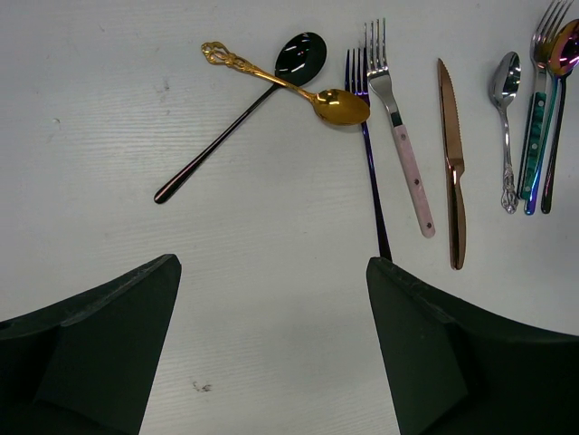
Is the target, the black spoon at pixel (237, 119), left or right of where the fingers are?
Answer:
Going by the photo, left.
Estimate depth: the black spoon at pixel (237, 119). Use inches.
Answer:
About 12.7 inches from the camera.
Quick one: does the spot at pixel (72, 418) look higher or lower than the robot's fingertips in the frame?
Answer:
In the frame, the spot at pixel (72, 418) appears lower than the robot's fingertips.
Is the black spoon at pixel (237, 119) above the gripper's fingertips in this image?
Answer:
Yes.
